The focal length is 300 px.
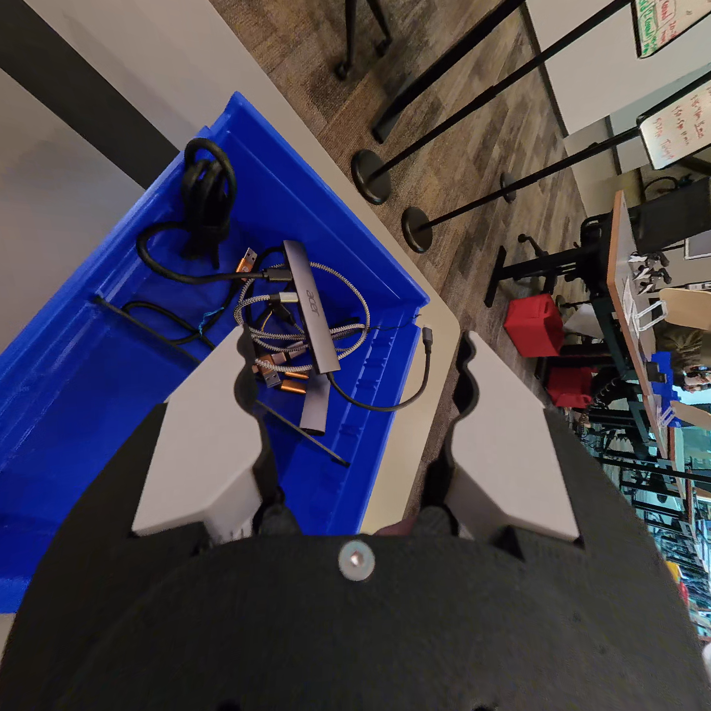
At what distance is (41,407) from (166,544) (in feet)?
0.666

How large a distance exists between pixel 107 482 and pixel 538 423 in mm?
106

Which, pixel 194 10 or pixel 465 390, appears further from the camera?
pixel 194 10

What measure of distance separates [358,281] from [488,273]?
217.6 centimetres

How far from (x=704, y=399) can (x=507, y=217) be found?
153.29 inches

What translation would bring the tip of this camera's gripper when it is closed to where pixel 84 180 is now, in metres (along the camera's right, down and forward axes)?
(-0.190, -0.107, 0.057)

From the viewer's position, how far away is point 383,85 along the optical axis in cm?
152.6

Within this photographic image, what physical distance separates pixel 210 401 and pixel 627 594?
0.098 m

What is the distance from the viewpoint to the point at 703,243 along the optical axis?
88.18 inches

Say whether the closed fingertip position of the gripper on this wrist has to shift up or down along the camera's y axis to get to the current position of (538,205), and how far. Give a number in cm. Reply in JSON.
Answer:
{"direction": "up", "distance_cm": 145.6}

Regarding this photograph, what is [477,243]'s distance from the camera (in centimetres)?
208.6

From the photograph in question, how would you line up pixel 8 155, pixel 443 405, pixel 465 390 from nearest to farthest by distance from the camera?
pixel 465 390
pixel 8 155
pixel 443 405

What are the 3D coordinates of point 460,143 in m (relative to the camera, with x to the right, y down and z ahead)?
(0.704, -1.426, 2.007)

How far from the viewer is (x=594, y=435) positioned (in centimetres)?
358.7

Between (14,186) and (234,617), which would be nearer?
(234,617)

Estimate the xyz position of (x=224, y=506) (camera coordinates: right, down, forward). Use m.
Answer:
(-0.027, 0.032, 0.062)

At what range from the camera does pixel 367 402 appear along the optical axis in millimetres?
271

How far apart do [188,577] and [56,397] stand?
22.1cm

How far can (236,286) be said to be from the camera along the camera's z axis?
264mm

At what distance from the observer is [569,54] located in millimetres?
2922

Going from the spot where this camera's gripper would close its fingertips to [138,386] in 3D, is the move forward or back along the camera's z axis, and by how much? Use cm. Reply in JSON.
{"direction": "forward", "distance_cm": 6.9}

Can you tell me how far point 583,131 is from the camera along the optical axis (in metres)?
3.660

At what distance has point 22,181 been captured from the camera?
0.621 feet

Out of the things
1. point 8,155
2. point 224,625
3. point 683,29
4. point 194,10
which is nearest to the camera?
point 224,625

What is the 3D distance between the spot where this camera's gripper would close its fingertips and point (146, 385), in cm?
17.7

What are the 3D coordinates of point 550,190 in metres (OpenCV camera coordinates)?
(2.071, -1.756, 3.174)

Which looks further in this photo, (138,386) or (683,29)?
(683,29)
